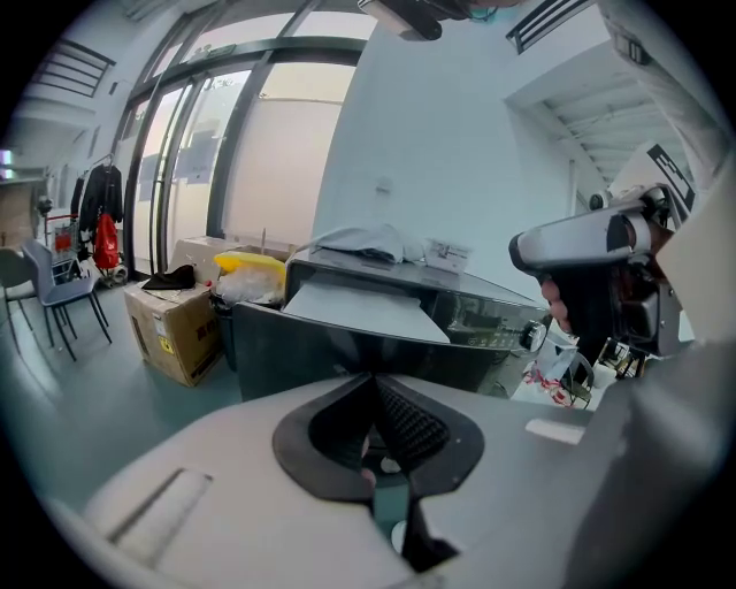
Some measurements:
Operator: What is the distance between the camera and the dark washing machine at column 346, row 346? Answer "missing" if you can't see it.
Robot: Approximately 0.115m.
